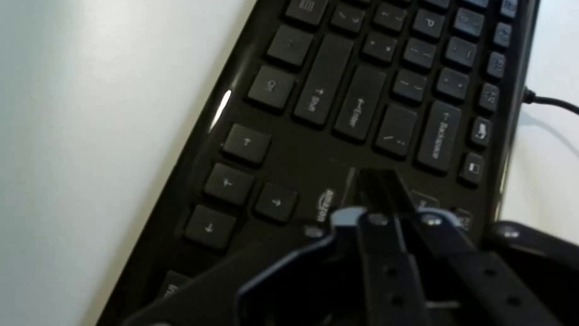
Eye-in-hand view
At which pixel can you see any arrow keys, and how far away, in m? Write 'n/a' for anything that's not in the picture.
(x=228, y=184), 0.186 metres

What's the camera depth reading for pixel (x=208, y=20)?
0.227 metres

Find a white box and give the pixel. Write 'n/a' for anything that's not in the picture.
n/a

